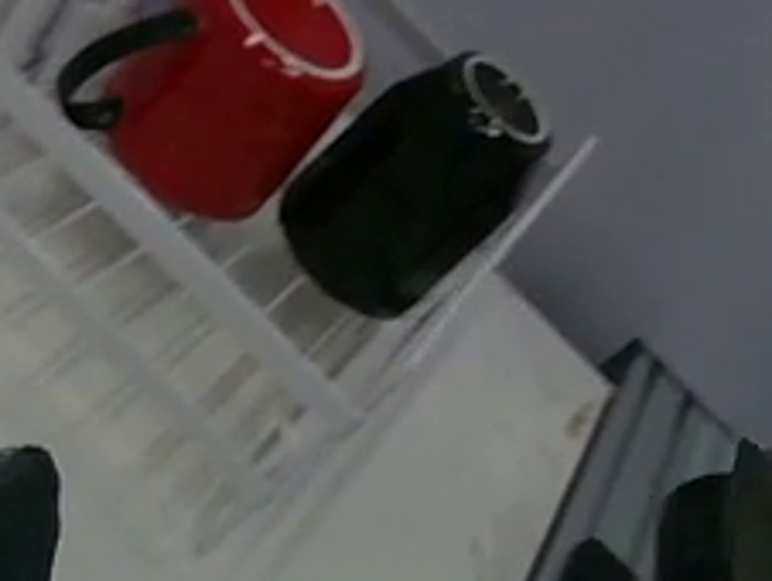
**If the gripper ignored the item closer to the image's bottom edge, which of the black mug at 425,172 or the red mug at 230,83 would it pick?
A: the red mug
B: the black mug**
A

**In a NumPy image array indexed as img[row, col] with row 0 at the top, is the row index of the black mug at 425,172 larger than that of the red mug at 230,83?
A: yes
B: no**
A

